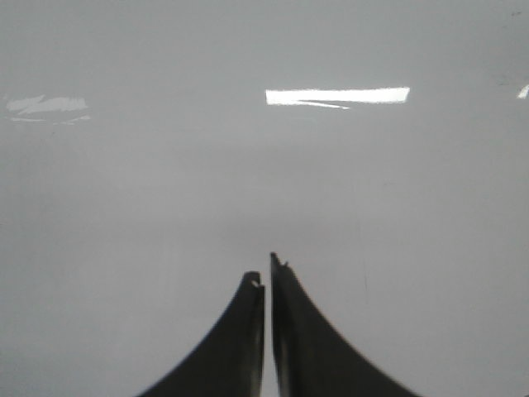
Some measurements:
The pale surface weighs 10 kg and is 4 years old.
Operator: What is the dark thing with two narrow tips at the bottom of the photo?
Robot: It looks like the gripper that the camera is mounted on.
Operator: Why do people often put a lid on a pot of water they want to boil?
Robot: A lid keeps heat and steam in, so the water boils sooner.
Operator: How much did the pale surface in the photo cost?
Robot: The photo doesn't show the price of the surface, so I can't tell.
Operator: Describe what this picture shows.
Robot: The picture shows a mostly empty, pale grey surface with bright white patches near the top and a dark gripper reaching in from the bottom.
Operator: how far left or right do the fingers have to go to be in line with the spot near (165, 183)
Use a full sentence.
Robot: The lateral shift required before the jaws line up with the spot near (165, 183) is 98 mm to the left.
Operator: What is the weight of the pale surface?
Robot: The pale surface weighs 10 kg.
